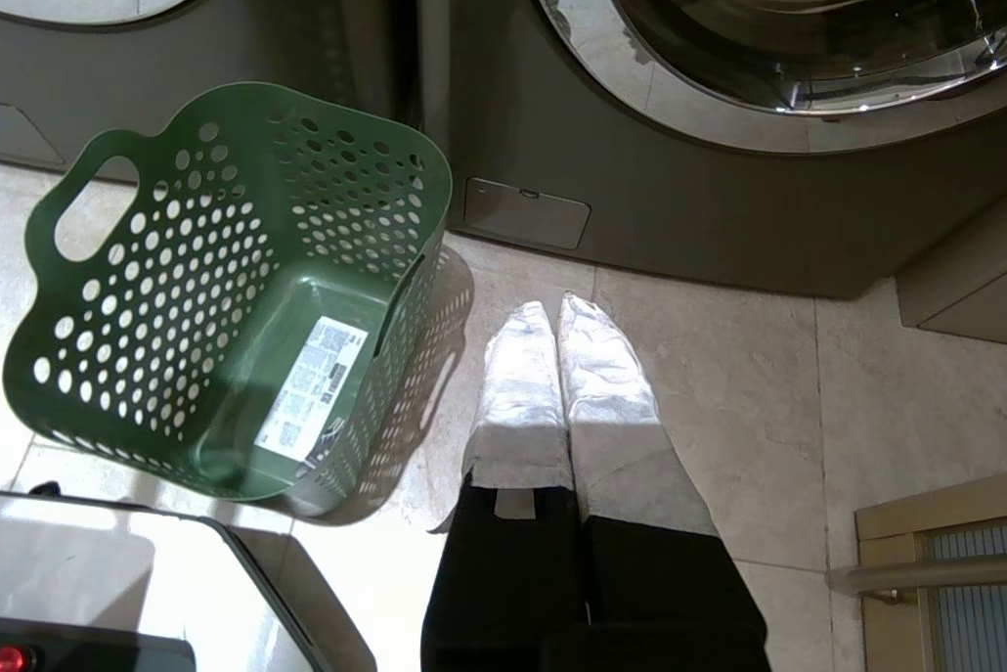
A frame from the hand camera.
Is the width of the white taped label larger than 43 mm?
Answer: yep
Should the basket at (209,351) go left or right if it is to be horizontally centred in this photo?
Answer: right
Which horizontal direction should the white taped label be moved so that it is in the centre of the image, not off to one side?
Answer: right
